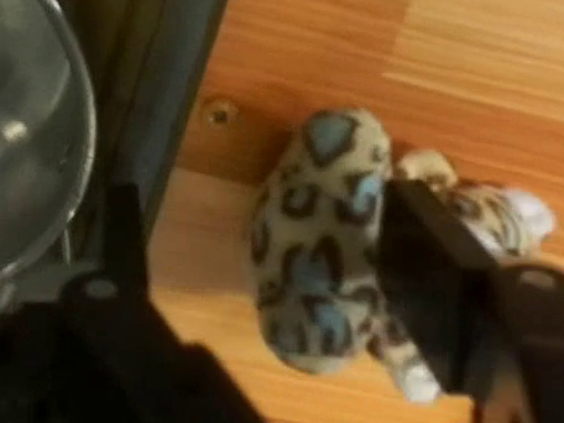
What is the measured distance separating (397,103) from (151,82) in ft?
0.26

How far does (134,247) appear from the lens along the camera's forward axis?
130 millimetres

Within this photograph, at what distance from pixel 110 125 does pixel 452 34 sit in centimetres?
12.2

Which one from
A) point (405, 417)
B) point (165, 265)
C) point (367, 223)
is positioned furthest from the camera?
point (405, 417)

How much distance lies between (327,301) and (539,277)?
0.05m

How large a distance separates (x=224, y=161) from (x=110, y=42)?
0.290 feet

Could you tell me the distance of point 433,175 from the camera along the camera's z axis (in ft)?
0.64

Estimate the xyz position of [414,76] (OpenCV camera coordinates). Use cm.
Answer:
(2.7, -2.8, 19.4)

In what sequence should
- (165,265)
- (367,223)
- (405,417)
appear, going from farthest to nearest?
(405,417) > (165,265) > (367,223)

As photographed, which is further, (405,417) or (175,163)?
(405,417)

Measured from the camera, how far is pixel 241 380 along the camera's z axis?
0.23 metres

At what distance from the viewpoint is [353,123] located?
183 mm

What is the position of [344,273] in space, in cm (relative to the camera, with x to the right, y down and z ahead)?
(1.1, 1.1, 17.5)

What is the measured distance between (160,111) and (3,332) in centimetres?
11.8

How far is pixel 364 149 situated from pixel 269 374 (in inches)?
2.80

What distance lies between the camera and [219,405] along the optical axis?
0.298 ft

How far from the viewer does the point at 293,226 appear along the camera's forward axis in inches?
7.08

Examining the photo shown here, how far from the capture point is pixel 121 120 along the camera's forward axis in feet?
0.90

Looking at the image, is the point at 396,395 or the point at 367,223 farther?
the point at 396,395

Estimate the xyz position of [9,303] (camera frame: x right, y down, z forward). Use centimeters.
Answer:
(-3.5, 1.2, 11.5)

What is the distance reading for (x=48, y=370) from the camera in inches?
4.41

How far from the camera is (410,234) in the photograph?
0.15 meters
